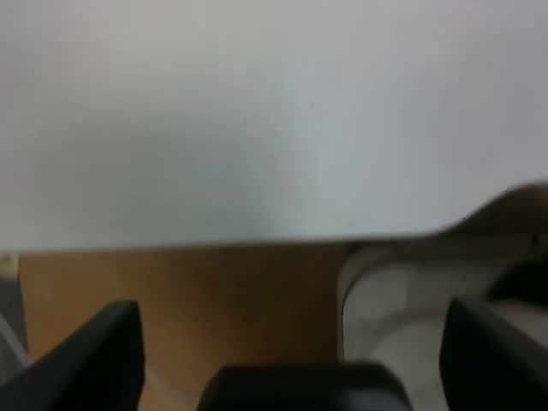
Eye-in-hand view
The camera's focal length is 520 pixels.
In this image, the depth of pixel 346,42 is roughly 10.8 inches.
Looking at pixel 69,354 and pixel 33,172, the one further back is pixel 33,172.
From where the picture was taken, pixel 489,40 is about 10.9 inches away.
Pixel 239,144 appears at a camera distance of 11.2 inches.
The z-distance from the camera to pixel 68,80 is 10.9 inches.
